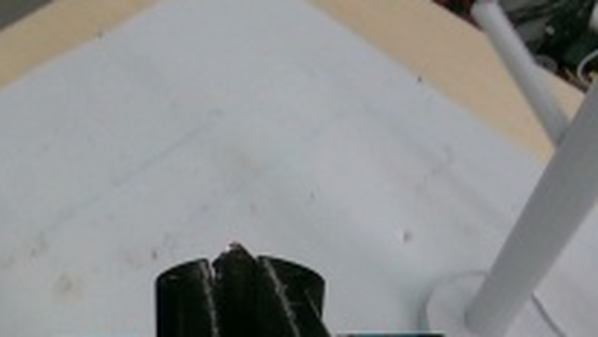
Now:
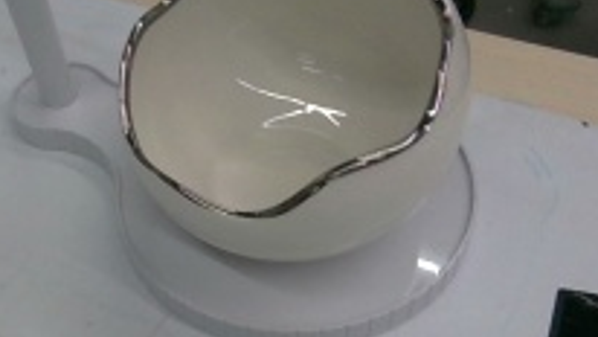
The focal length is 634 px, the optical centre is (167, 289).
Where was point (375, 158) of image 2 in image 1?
out of view
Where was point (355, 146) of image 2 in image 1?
out of view
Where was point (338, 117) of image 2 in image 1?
out of view
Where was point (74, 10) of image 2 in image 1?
[505, 176]
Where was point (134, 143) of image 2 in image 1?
out of view
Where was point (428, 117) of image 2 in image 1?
out of view
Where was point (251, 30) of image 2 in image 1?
out of view
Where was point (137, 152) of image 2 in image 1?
out of view
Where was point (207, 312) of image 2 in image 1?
out of view
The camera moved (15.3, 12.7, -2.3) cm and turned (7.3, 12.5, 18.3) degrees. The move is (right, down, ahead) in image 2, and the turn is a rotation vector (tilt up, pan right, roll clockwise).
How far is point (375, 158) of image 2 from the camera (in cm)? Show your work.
Match in image 1: out of view, so can't triangulate
Estimated depth ≈ 20.3 cm
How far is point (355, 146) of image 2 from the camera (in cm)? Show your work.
Match in image 1: out of view, so can't triangulate
Estimated depth ≈ 29.5 cm
